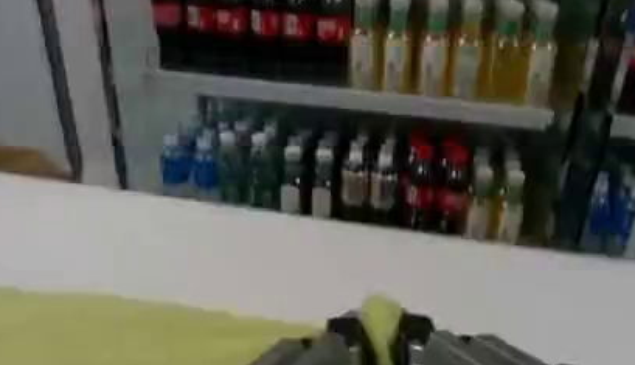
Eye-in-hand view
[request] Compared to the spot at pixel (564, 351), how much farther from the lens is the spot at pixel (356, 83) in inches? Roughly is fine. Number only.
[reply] 31
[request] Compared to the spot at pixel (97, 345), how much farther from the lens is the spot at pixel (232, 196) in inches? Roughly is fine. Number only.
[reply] 36
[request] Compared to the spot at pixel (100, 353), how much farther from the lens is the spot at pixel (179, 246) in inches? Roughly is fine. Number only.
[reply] 4
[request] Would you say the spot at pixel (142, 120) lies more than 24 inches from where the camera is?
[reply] Yep.
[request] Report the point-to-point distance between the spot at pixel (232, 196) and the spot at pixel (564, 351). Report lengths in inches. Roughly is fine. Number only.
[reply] 39
